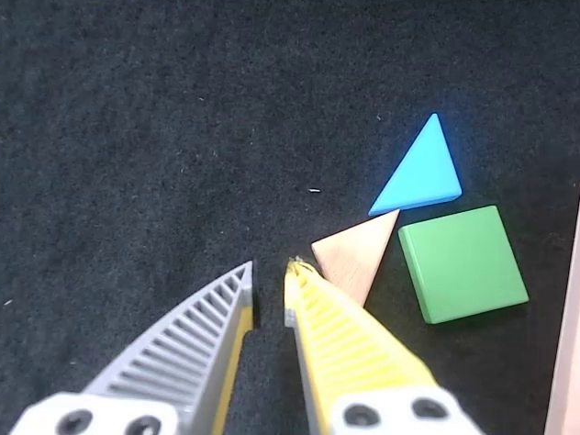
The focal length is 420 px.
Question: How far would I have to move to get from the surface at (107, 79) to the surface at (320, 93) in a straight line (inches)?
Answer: 3.4

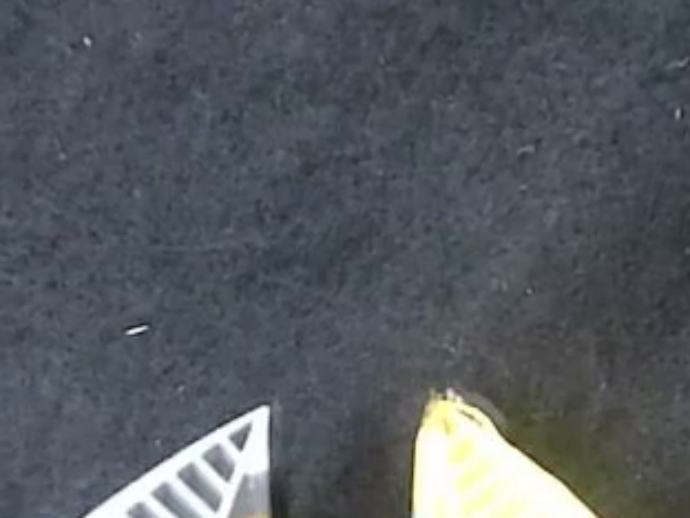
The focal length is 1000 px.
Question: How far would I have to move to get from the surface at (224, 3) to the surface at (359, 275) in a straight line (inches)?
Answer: 1.8

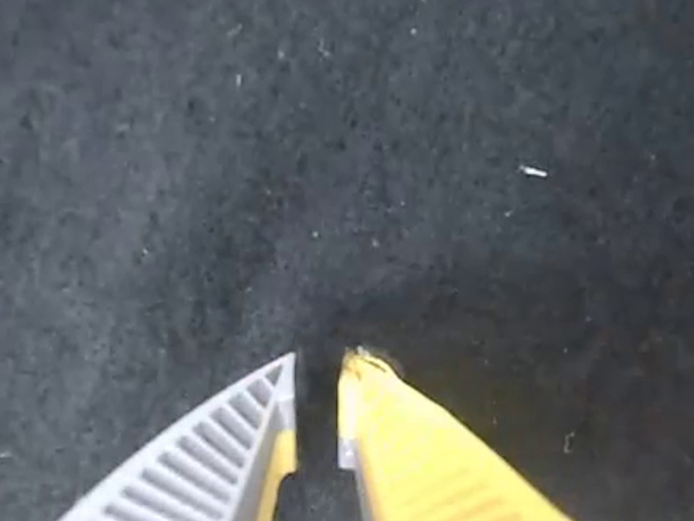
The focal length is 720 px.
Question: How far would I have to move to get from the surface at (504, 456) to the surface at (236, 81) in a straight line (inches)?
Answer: 3.2

